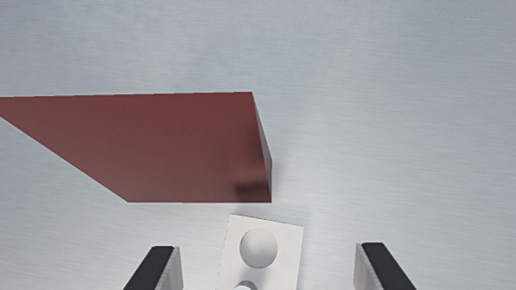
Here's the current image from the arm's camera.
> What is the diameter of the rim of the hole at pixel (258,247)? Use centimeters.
roughly 3 cm
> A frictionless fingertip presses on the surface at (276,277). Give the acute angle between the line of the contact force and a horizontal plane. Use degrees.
roughly 90 degrees
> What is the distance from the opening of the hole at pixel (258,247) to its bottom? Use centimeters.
roughly 1 cm
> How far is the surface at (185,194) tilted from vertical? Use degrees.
roughly 15 degrees
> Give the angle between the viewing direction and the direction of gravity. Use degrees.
roughly 16 degrees
